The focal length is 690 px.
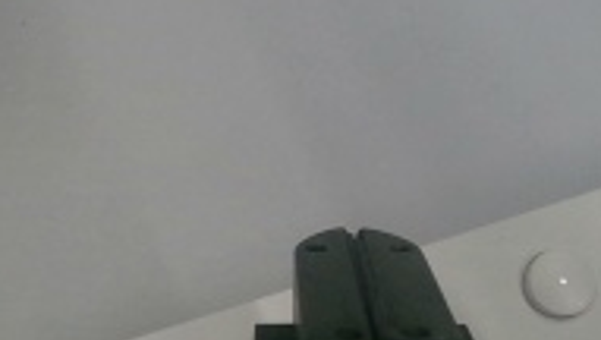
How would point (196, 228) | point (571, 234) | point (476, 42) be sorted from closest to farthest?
point (571, 234)
point (196, 228)
point (476, 42)

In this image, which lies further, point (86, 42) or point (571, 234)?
point (86, 42)

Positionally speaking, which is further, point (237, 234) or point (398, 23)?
point (398, 23)

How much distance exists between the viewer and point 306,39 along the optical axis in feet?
0.642

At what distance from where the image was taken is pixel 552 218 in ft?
0.478

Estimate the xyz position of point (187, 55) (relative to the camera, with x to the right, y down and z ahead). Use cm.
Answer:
(-3.1, -3.1, 19.2)

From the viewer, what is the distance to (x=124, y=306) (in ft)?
0.543

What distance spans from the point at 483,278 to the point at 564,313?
0.017 meters

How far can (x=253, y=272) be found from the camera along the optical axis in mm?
171

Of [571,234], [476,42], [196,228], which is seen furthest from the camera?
[476,42]

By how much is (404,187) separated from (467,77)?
0.123 feet

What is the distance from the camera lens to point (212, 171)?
0.180 metres

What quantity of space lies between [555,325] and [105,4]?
145mm

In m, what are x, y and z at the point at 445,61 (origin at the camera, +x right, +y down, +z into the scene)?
(0.040, -0.030, 0.195)

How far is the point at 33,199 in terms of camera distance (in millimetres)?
174

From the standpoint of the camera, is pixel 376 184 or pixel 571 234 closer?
pixel 571 234

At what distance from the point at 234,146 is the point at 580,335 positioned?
0.314 feet

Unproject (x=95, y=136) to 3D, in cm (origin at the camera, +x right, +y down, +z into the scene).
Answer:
(-5.4, -0.9, 18.2)

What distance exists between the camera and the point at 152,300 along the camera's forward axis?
0.166 m

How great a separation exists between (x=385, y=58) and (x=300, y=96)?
0.026 m

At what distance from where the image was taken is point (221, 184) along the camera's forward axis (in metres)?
0.179

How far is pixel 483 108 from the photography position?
0.625ft

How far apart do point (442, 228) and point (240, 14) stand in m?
0.082
